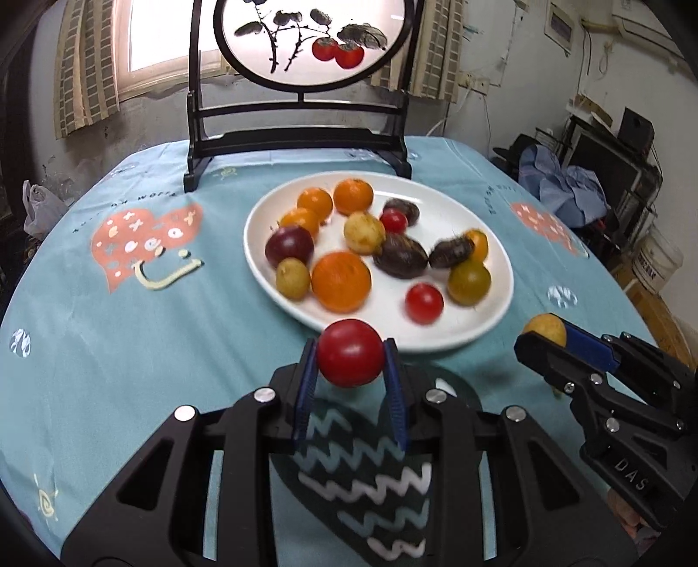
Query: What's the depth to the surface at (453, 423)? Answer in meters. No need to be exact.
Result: approx. 0.06 m
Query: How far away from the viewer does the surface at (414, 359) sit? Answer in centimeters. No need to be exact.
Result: approx. 19 cm
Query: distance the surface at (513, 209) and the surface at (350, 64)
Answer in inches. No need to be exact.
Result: approx. 14 in
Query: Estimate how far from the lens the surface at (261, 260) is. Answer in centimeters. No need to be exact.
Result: approx. 20 cm
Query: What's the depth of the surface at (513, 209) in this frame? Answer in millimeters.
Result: approx. 377 mm
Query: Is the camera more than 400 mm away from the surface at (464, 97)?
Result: yes
